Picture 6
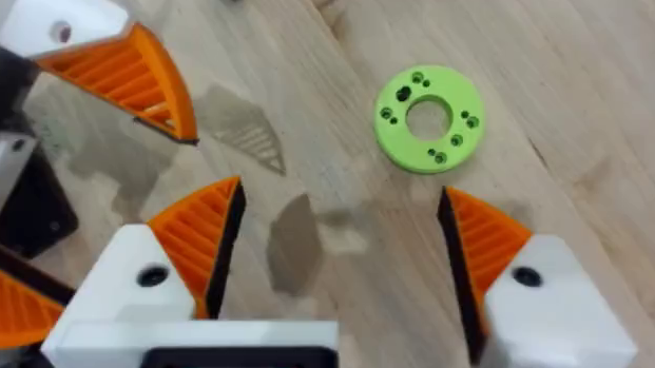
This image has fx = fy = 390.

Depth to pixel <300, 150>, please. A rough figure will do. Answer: Its depth is about 341 mm.
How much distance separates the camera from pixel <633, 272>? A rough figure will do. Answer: Roughly 304 mm from the viewpoint.
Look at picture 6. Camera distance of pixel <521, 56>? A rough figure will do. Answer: Looks like 327 mm.
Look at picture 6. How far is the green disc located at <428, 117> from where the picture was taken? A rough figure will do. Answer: About 328 mm.
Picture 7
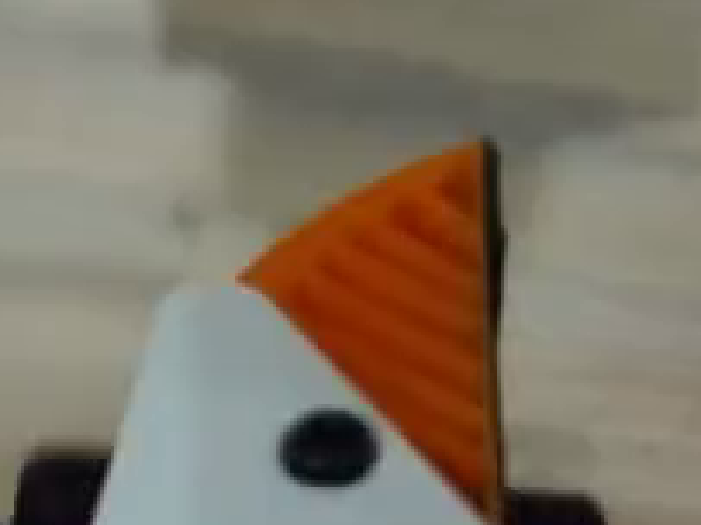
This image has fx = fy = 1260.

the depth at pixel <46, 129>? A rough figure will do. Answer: 381 mm from the camera.
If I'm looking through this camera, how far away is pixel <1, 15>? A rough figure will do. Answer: Looks like 366 mm.
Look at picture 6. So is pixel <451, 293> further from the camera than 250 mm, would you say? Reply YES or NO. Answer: YES
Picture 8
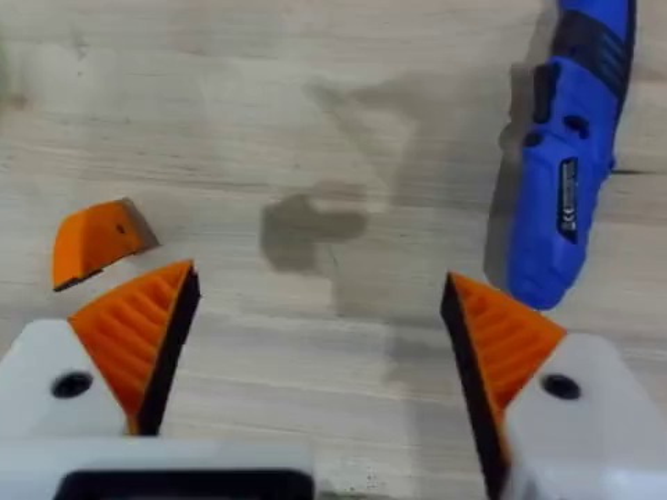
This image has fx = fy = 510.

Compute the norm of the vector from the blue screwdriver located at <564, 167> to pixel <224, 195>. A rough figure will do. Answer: They're about 221 mm apart.
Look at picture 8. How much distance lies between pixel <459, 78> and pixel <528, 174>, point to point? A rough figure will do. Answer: They're about 79 mm apart.
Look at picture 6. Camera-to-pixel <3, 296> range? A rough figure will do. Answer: Roughly 186 mm from the viewpoint.
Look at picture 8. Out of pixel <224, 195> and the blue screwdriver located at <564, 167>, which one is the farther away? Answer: Pixel <224, 195> is more distant.
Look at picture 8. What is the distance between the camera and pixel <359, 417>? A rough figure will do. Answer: Approximately 394 mm.
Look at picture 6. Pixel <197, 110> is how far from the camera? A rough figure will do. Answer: That's 355 mm.
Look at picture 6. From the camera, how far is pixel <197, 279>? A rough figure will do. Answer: Its depth is about 151 mm.
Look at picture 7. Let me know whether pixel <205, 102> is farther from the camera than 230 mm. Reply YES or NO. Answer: YES
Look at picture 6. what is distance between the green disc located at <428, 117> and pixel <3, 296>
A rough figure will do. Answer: roughly 300 mm
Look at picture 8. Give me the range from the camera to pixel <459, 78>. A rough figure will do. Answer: Its depth is about 339 mm.
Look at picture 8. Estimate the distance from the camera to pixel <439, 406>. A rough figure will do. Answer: Looks like 390 mm.
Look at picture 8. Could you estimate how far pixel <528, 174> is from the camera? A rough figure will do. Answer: Estimated at 319 mm.
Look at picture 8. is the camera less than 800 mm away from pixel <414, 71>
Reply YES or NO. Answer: YES
